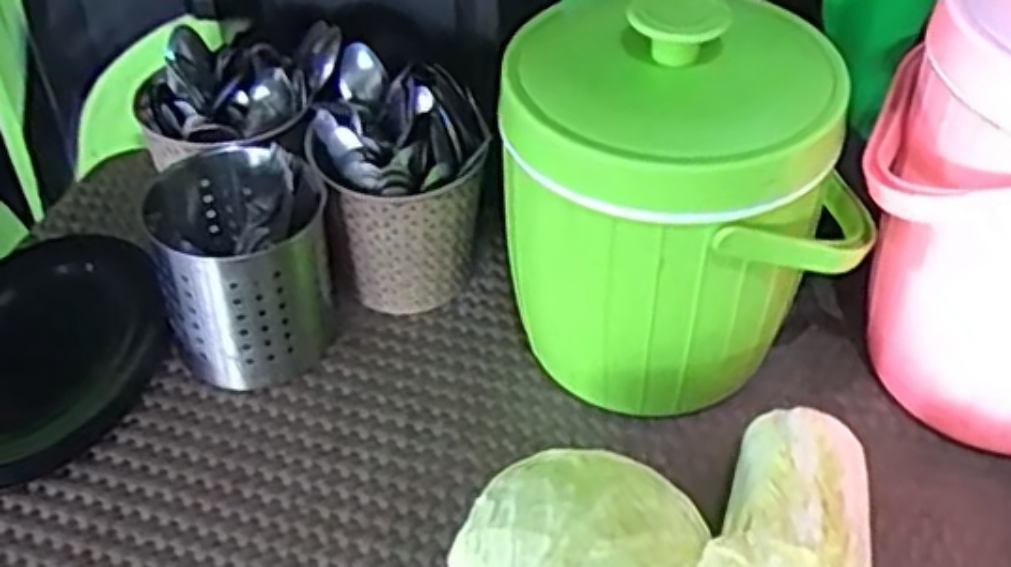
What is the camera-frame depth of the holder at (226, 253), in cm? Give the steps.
Edge pixels: (238, 147), (238, 391)
Actual span across the view: about 18.7 cm
Span in the image = 391 - 147 = 244 px
Focal length: about 1070 px
Distance = focal length * actual span / span in the image = 1070 * 18.7 / 244 = 82.0 cm
